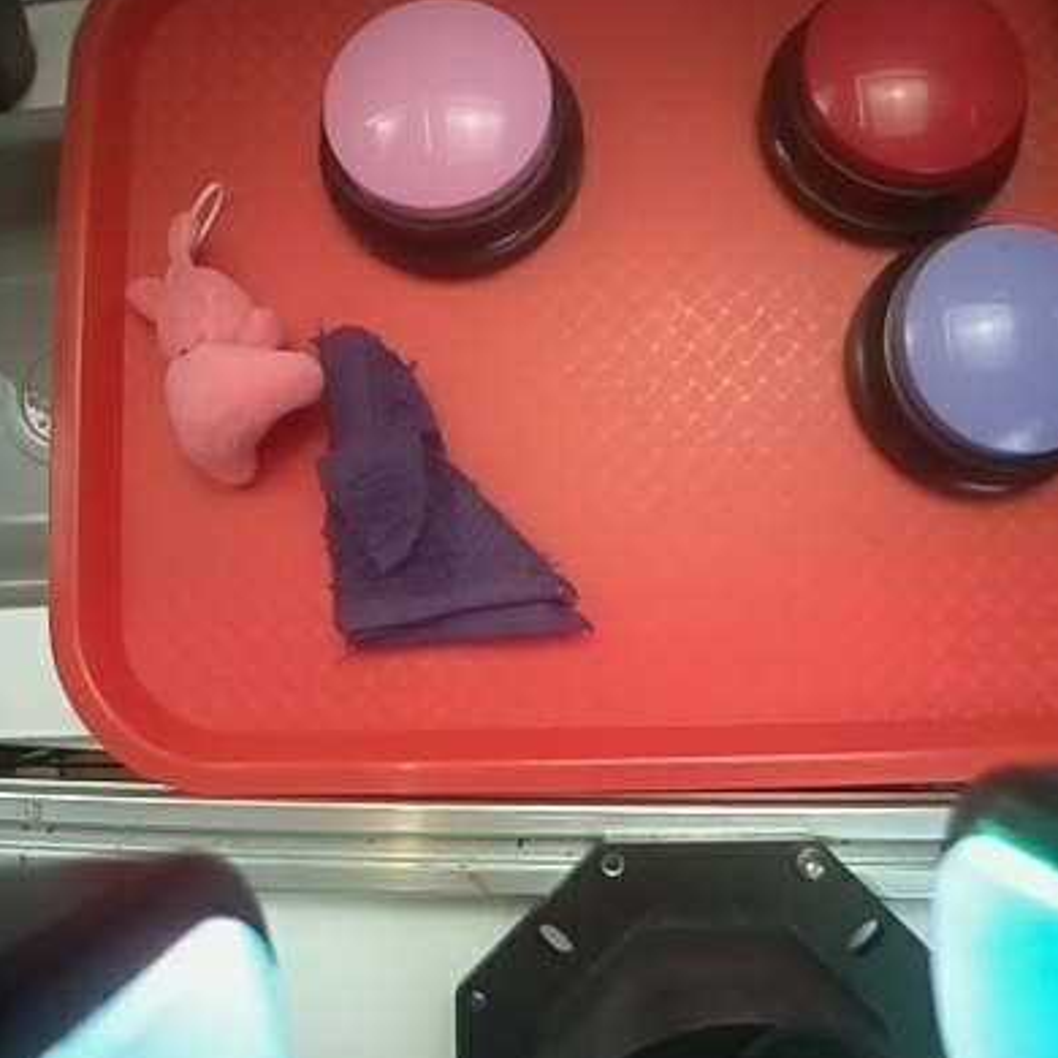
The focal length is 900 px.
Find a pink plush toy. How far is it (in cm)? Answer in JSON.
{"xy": [237, 381], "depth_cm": 25.5}
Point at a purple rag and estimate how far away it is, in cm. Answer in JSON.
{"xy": [429, 565], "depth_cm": 27.7}
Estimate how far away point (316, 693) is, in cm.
28.9
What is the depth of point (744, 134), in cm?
29.8
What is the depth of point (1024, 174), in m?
0.30
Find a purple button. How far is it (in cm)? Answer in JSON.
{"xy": [440, 88], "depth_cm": 26.4}
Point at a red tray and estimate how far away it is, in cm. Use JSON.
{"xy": [815, 619], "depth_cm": 29.0}
